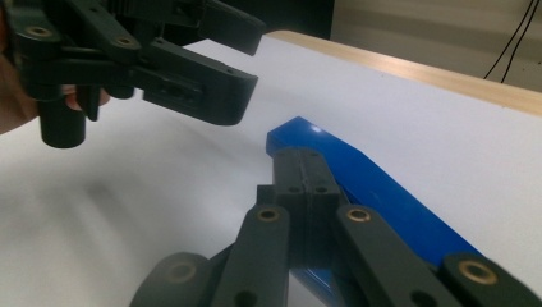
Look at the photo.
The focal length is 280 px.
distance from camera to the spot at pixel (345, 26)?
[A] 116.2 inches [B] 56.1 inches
B
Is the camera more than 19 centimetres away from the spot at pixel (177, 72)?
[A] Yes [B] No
B
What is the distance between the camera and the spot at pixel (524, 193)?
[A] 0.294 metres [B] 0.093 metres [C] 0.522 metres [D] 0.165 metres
D
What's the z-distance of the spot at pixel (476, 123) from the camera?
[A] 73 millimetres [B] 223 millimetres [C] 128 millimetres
B
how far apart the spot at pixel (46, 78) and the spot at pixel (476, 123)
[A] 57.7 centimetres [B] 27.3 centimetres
B
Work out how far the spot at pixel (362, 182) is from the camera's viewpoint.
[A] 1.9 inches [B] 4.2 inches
B
